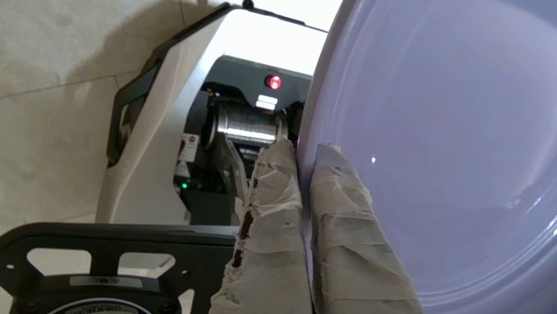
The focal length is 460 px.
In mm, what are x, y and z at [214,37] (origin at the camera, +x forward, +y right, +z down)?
(863, -119, -221)

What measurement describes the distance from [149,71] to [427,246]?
0.780 meters

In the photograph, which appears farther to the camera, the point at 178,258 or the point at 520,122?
the point at 178,258

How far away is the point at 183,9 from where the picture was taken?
1.057 meters

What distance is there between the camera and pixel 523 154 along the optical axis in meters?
0.198

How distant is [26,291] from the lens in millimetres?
244

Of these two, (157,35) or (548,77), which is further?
(157,35)

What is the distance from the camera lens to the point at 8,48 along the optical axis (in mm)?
965

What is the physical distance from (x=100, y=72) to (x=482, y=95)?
39.53 inches

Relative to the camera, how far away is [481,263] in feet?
0.672

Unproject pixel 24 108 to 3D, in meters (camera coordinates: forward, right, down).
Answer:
(1.016, -0.572, -0.110)

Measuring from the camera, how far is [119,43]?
1.037 meters

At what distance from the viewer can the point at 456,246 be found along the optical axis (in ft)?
0.658

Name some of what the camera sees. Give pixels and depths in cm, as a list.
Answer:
- plate (489, 137): 19.0 cm

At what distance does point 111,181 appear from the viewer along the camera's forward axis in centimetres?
91.9

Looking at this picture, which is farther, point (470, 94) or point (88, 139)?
point (88, 139)

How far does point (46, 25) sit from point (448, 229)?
1.012 meters

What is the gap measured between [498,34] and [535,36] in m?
0.017
